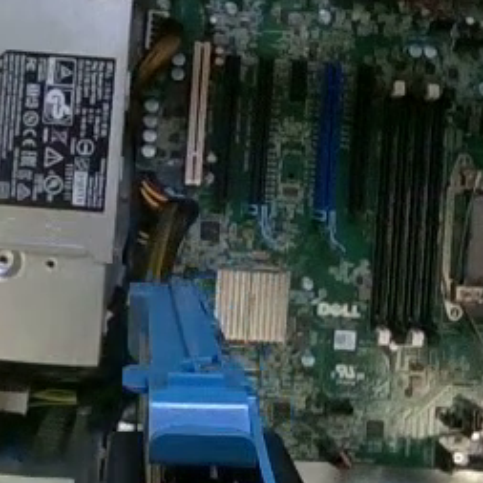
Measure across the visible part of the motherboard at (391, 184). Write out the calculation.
Actual size ≈ 28.5 cm
Edges: (379, 460), (399, 1)
Apparent size = √((399 - 379)² + (460 - 1)²) = 459 px
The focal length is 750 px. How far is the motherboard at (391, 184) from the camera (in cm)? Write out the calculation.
Distance = focal length · actual size / apparent size = 750 · 28.5 / 459 = 46.6 cm
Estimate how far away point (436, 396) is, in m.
0.46
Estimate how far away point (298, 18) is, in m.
0.47
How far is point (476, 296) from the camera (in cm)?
46.2
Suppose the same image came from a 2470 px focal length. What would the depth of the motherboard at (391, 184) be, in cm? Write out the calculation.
Distance = focal length · actual size / apparent size = 2470 · 28.5 / 459 = 153.4 cm
